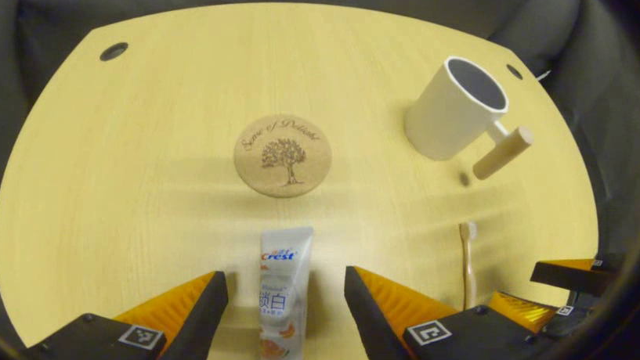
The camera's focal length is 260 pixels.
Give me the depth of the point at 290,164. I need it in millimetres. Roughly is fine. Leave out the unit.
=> 257
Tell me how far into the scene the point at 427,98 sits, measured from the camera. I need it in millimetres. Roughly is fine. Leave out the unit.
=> 245
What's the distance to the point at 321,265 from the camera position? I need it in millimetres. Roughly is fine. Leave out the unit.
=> 218
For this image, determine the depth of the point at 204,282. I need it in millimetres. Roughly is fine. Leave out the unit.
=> 128
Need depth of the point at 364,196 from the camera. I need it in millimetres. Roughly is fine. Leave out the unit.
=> 256
